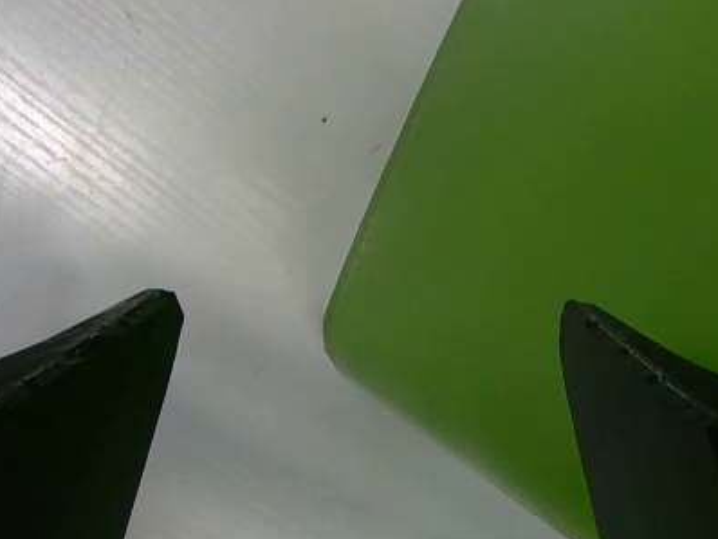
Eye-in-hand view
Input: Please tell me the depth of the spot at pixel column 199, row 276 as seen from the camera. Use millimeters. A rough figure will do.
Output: 296
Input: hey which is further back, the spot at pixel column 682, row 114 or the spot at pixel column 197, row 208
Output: spot at pixel column 197, row 208
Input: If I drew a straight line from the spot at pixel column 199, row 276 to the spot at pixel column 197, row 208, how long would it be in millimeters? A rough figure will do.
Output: 28
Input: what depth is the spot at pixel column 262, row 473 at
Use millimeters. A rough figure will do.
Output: 314
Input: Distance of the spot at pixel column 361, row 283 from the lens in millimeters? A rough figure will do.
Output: 296
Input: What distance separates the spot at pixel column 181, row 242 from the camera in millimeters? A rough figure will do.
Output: 292
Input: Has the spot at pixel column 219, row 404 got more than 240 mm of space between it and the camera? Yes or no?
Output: Yes
